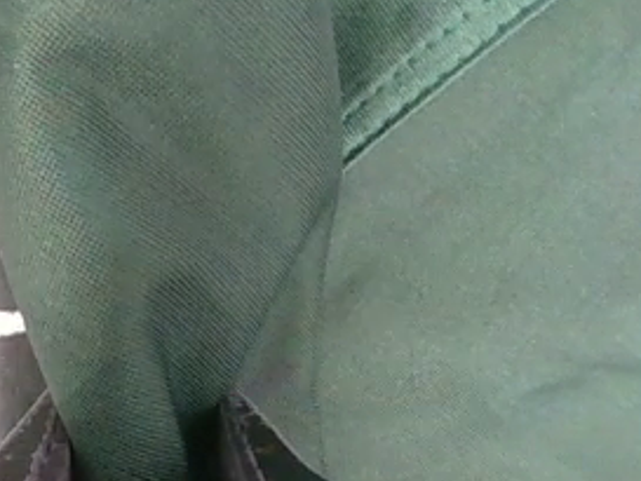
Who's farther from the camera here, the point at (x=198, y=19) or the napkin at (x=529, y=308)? napkin at (x=529, y=308)
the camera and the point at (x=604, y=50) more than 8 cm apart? yep
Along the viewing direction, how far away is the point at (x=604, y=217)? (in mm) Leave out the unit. 166
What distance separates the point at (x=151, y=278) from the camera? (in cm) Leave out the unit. 12
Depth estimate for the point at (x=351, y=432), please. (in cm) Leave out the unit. 16
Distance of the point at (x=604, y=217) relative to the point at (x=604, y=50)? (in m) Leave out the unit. 0.03
